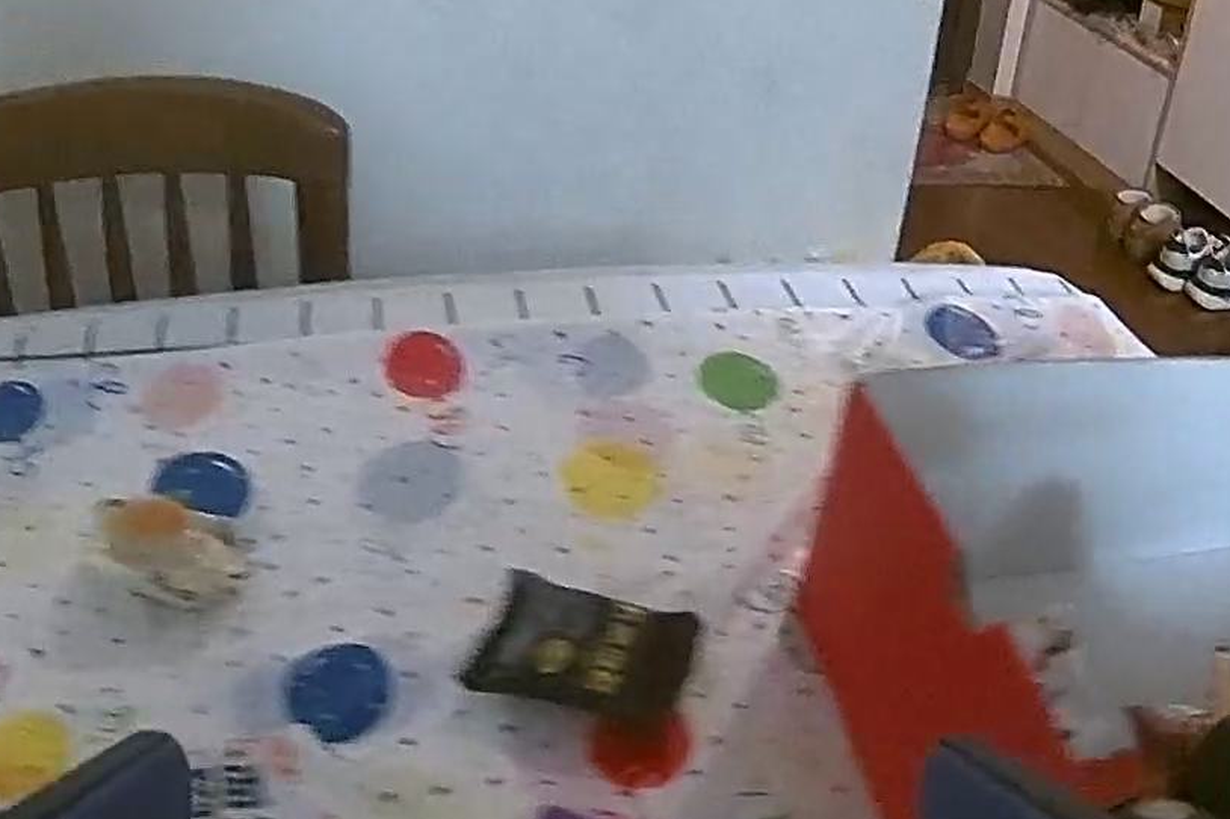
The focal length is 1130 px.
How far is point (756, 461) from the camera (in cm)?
50.6
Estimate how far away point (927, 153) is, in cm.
270.7
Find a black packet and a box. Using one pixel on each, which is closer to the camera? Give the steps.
Black packet: pixel (573, 649), depth ≈ 38.5 cm
Box: pixel (1043, 552), depth ≈ 44.6 cm
Compare the depths: 38.5 < 44.6
Answer: black packet
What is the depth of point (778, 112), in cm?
128.8
